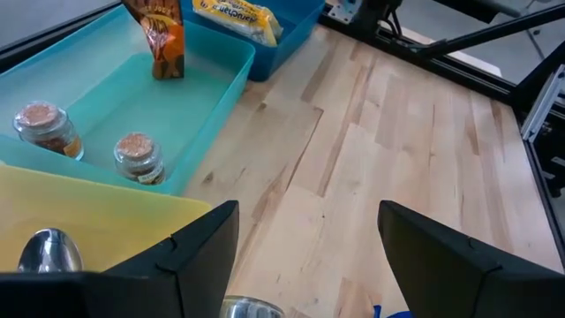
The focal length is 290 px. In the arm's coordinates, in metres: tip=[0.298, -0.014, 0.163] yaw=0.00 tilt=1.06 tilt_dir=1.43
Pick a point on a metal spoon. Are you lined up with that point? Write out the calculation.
Metal spoon: pixel (48, 250)
Where the gripper would land if it went straight down: (255, 298)
Gap right in the image ≈ -0.155 m
Gap up in the image ≈ 0.028 m
Image right, in the arm's axes = (cos(yaw), sin(yaw)) = (cos(0.00), sin(0.00)) = (1.000, 0.000)
Image up, in the arm's axes = (-sin(yaw), cos(yaw)) = (0.000, 1.000)
Move = gap right × image right + gap up × image up = -0.155 × (1.000, 0.000) + 0.028 × (0.000, 1.000) = (-0.155, 0.028) m
New position = tip + move = (0.298, -0.014) + (-0.155, 0.028) = (0.143, 0.014) m
Distance to move = √((-0.155)² + 0.028²) = 0.158 m
Lined up (within 0.02 m)? 0.158 ≥ 0.02, so no
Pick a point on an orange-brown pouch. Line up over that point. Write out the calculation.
Orange-brown pouch: pixel (162, 35)
Where the gripper would land if it went straight down: (255, 298)
Gap right in the image ≈ -0.141 m
Gap up in the image ≈ 0.293 m
Image right, in the arm's axes = (cos(yaw), sin(yaw)) = (cos(0.00), sin(0.00)) = (1.000, 0.000)
Image up, in the arm's axes = (-sin(yaw), cos(yaw)) = (0.000, 1.000)
Move = gap right × image right + gap up × image up = -0.141 × (1.000, 0.000) + 0.293 × (0.000, 1.000) = (-0.141, 0.293) m
New position = tip + move = (0.298, -0.014) + (-0.141, 0.293) = (0.157, 0.279) m
Distance to move = √((-0.141)² + 0.293²) = 0.325 m
Lined up before moving (within 0.02 m)? 0.325 ≥ 0.02, so no
